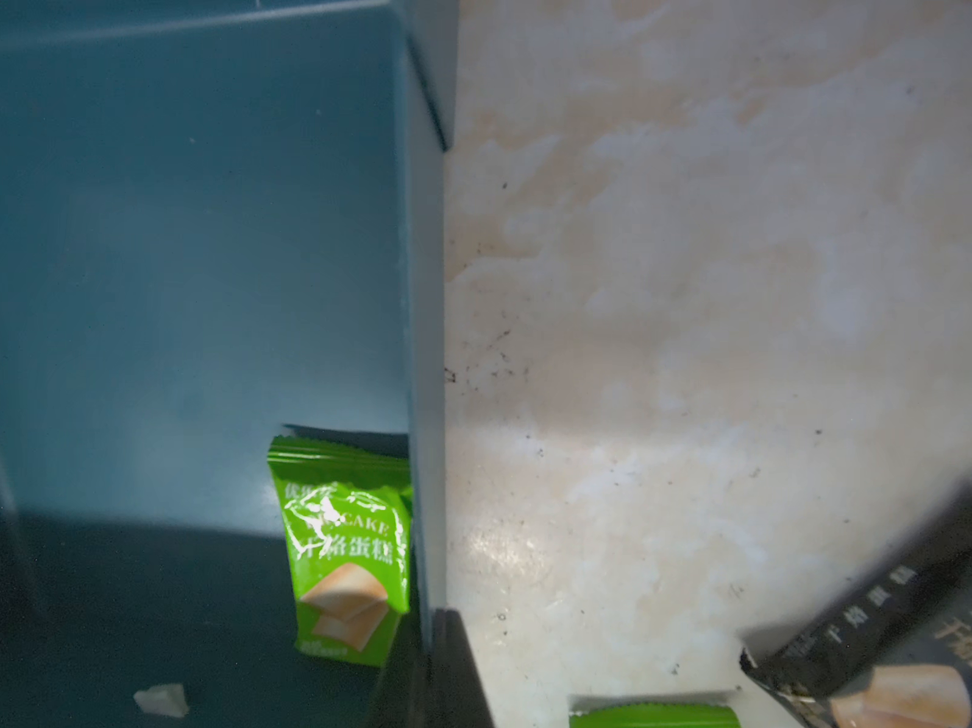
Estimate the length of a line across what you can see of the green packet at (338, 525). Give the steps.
Actual size ≈ 6.8 cm
Endpoints: (335, 659), (340, 445)
Apparent size = √((340 − 335)² + (659 − 445)²) = 214 px
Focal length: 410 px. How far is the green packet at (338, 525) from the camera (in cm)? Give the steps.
Distance from the camera = focal length × actual size ÷ apparent size = 410 × 6.8 ÷ 214 = 13.0 cm
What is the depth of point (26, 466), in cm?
15.3
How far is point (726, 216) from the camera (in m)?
0.105
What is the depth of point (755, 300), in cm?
10.9
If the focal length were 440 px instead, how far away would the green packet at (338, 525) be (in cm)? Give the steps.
Distance from the camera = focal length × actual size ÷ apparent size = 440 × 6.8 ÷ 214 = 14.0 cm
